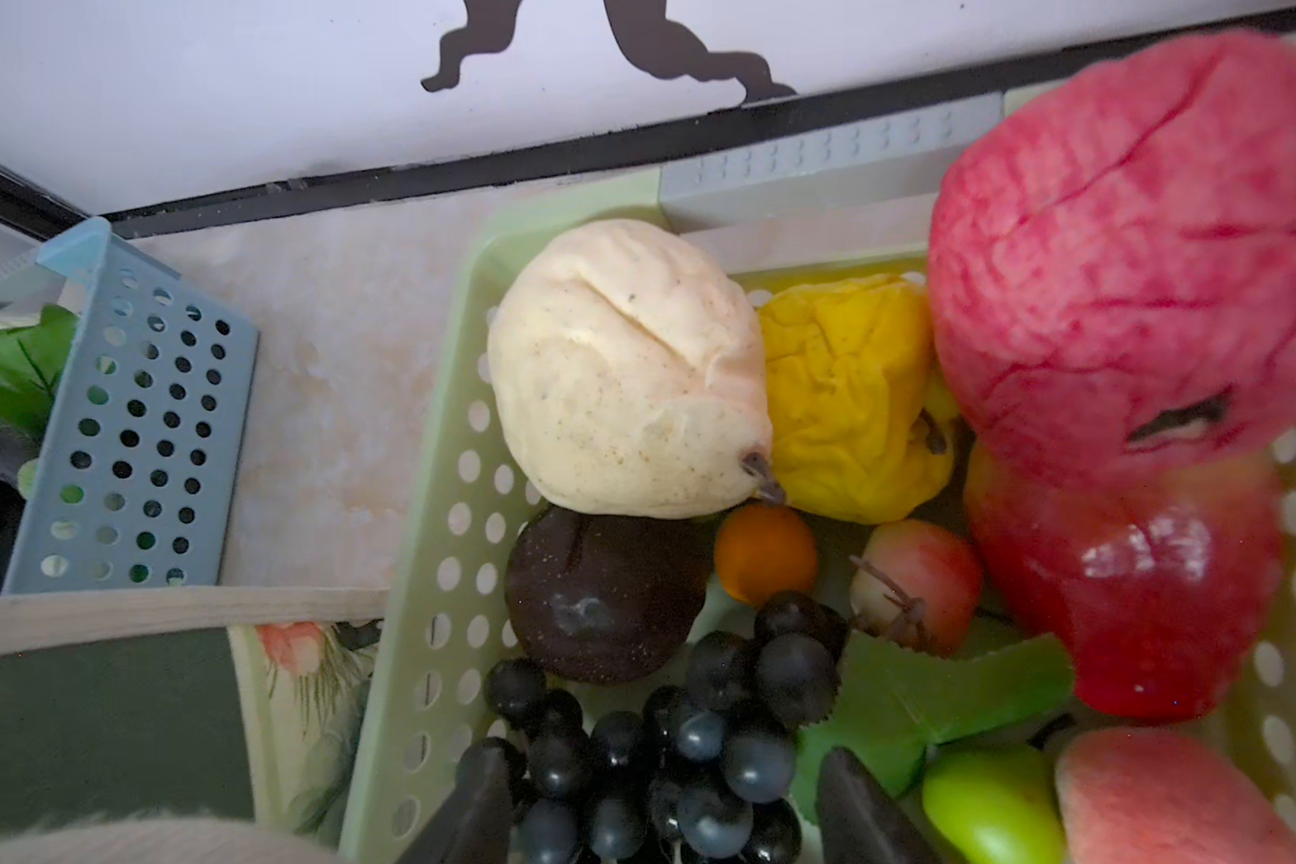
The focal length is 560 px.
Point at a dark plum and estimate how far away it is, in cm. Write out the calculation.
Location: (594, 595)
Edge pixels: (504, 586), (701, 609)
Apparent span = sqrt((701 - 504)**2 + (609 - 586)**2) = 198 px
Real span ~ 5.8 cm
Depth = focal length * real span / apparent span = 560 * 5.8 / 198 = 16.4 cm
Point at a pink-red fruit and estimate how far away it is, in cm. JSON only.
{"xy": [1162, 250], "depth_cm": 8.2}
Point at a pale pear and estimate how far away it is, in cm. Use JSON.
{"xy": [629, 372], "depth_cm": 12.1}
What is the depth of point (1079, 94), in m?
0.089
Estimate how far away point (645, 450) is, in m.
0.120
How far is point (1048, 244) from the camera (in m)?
0.089
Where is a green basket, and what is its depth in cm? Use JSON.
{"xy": [441, 508], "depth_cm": 16.1}
